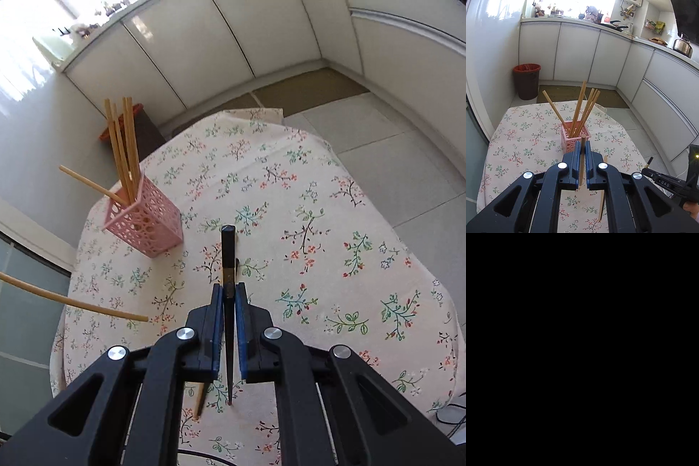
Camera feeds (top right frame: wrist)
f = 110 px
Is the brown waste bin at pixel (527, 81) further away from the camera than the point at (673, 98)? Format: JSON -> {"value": true}
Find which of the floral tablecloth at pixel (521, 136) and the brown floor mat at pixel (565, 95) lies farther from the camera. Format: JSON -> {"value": "brown floor mat"}
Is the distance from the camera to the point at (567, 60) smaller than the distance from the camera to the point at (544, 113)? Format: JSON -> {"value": false}
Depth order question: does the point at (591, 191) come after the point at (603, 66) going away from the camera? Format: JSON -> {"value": false}
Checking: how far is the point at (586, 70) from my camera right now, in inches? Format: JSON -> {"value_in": 46.2}
